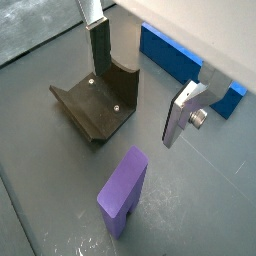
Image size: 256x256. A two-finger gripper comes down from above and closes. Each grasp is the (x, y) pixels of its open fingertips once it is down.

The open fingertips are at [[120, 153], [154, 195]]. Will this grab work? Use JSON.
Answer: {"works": true}

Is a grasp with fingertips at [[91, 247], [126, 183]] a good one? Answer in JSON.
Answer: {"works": false, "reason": "finger_hits_object"}

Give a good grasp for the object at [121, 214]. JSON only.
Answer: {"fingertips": [[107, 176], [140, 210]]}

